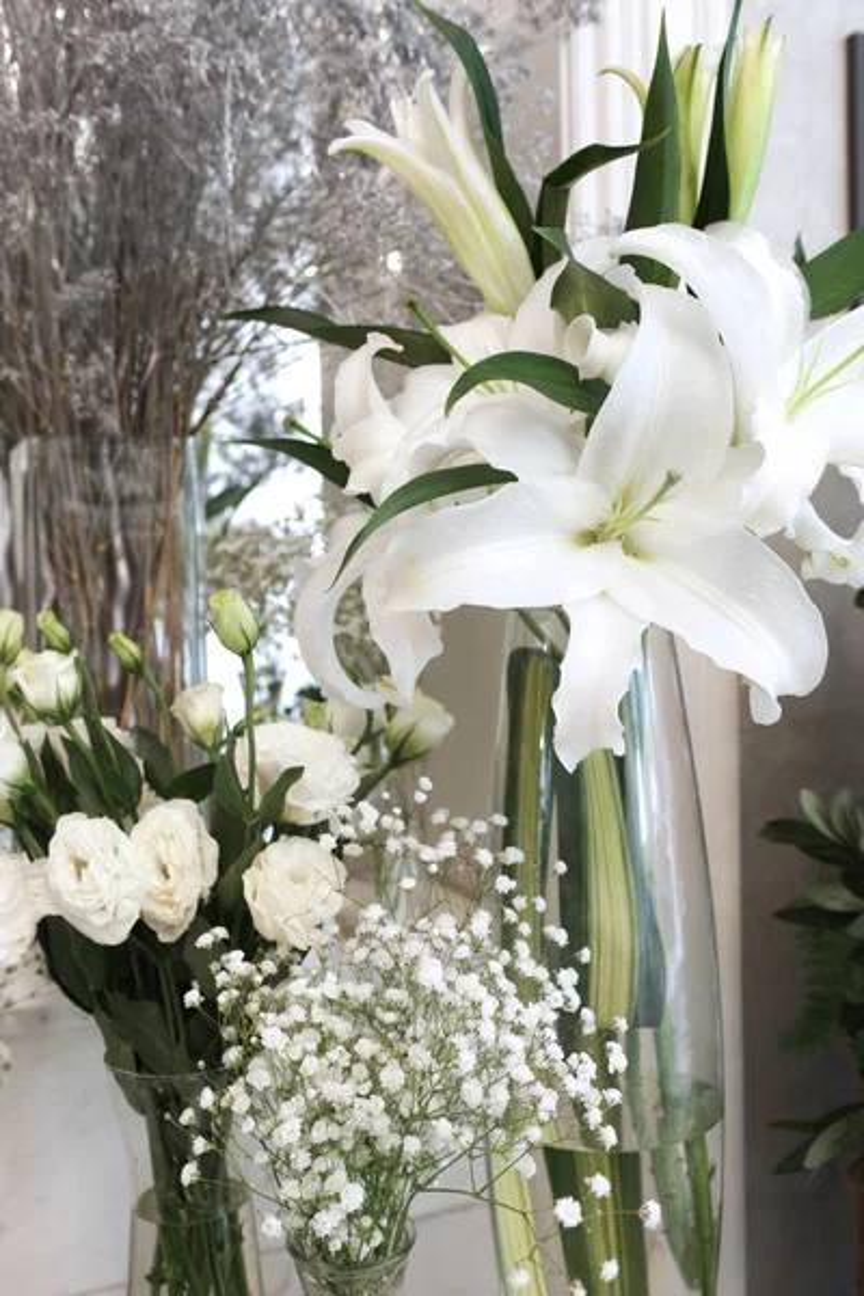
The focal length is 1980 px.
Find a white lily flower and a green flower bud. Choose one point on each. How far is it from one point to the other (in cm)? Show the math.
White lily flower: at (629, 538), depth ≈ 93.3 cm
Green flower bud: at (750, 113), depth ≈ 97.5 cm
Gap across the image ≈ 22.1 cm
Depth gap = 97.5 − 93.3 = 4.2 cm
Straight-line distance = √(gap across the image² + depth gap²) = √(22.1² + 4.2²) = 22.5 cm
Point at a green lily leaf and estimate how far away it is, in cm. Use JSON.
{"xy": [657, 160], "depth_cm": 95.8}
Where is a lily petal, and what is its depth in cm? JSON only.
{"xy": [504, 551], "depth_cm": 89.9}
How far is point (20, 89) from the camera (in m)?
1.303
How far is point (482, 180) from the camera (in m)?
0.996
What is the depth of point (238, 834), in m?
1.107
